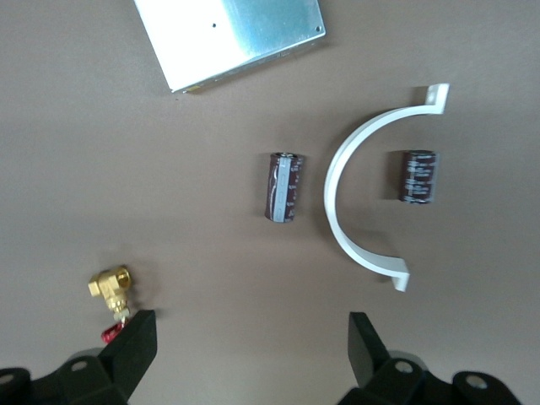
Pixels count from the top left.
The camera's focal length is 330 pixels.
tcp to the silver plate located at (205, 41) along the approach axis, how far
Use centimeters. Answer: about 10.3 cm
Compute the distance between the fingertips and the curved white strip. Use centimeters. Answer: about 20.9 cm
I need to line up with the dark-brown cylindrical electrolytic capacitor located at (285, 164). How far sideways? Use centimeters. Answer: right by 2.2 cm
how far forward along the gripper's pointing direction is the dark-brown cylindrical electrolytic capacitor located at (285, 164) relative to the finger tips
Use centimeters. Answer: about 13.4 cm
